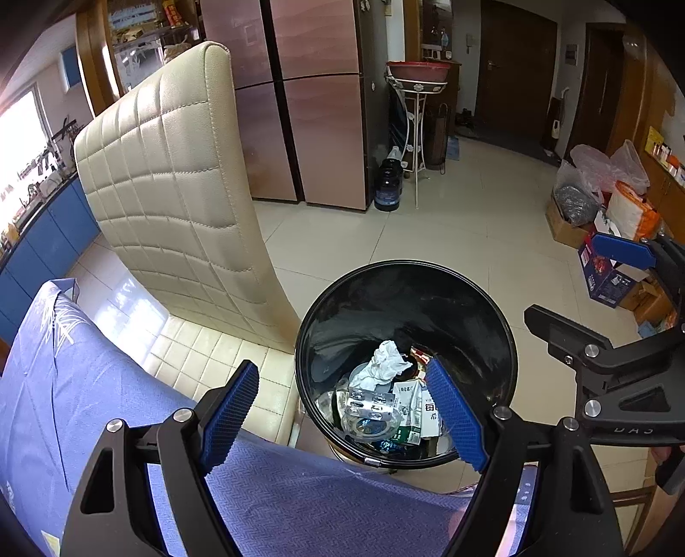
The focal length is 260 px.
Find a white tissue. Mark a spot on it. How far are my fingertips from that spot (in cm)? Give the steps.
Where the fingertips would meet: pixel (342, 359), depth: about 13.1 cm
White tissue: pixel (386, 364), depth: about 40.7 cm
Ahead = object depth - fingertip depth = 40.7 - 13.1 = 27.6 cm
Right of the fingertips: about 7.0 cm
Down from the fingertips: about 8.3 cm
Distance = sqrt(ahead^2 + right^2 + down^2) = sqrt(27.6^2 + 7.0^2 + 8.3^2) = 29.7 cm
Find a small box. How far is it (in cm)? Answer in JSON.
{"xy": [564, 232], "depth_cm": 123.1}
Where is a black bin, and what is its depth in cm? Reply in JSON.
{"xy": [429, 306], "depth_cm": 34.3}
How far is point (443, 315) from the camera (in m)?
0.340
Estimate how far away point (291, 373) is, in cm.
48.8
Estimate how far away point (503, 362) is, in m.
0.235
